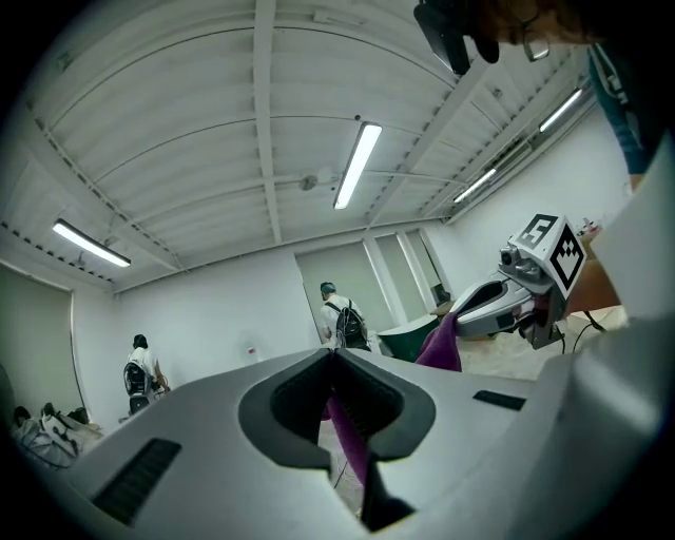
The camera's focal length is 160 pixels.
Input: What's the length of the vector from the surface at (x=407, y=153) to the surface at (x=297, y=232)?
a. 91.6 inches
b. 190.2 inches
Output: a
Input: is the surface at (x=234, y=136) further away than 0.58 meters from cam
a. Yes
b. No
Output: a
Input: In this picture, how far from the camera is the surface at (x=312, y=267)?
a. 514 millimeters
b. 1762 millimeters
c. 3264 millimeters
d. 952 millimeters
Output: c
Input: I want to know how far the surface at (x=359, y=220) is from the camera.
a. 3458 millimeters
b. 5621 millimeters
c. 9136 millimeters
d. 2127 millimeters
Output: a
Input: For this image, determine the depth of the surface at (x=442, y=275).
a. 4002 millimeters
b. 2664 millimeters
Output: a
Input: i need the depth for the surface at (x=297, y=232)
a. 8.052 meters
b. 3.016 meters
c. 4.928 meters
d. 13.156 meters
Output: b
